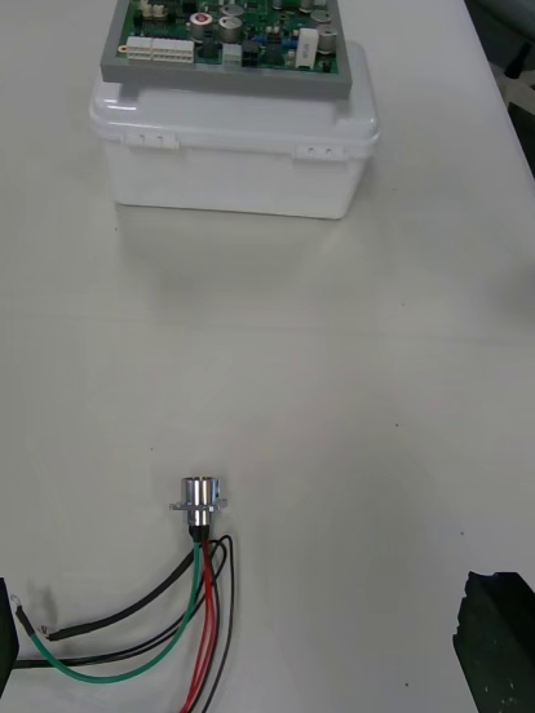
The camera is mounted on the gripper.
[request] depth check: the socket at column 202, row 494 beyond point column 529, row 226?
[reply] No.
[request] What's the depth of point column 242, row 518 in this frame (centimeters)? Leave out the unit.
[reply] 37.0
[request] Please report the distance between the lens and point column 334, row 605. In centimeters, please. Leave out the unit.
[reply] 34.6
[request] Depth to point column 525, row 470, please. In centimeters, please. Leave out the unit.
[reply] 41.7
